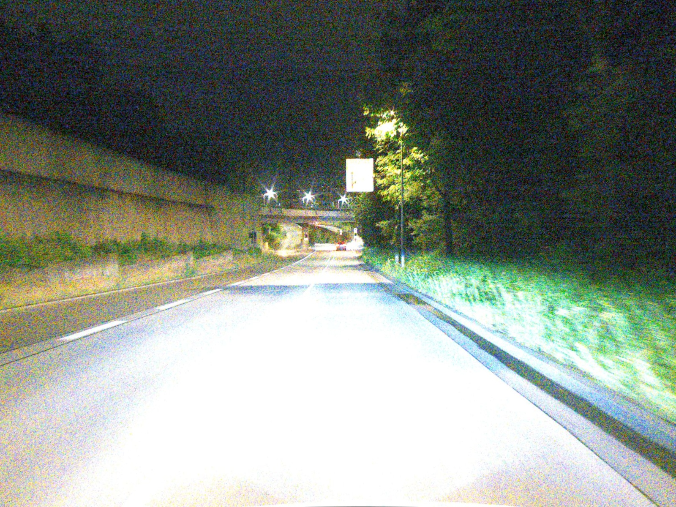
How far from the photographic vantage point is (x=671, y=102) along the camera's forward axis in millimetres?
7907

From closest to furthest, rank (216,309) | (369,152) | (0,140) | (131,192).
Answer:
1. (216,309)
2. (0,140)
3. (131,192)
4. (369,152)

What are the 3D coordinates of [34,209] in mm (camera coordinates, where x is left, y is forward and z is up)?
(11605, 26502, 1594)

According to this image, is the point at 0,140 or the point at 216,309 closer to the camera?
the point at 216,309

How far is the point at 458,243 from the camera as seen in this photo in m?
32.0

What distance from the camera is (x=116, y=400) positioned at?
7020mm

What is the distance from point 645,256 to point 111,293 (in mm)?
18904

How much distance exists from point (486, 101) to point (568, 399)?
1605 centimetres

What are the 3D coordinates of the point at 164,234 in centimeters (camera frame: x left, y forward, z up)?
(1145, 4557, 119)

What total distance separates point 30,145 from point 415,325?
19.1m

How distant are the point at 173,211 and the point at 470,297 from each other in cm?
3509

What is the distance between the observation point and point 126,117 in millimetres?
70211

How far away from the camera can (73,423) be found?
611 cm

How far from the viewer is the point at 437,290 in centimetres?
1993

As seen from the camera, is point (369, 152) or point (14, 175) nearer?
point (14, 175)

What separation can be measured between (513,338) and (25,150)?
71.5 ft

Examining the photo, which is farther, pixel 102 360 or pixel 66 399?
pixel 102 360

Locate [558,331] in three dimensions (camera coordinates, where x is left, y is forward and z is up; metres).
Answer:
(-3.59, 11.03, -1.20)

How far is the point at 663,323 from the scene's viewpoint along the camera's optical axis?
358 inches

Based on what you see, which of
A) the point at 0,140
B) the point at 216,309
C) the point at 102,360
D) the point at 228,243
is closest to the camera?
the point at 102,360

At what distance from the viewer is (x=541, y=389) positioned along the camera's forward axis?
7.64 m

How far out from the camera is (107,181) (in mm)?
35102

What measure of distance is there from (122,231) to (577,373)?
3256cm
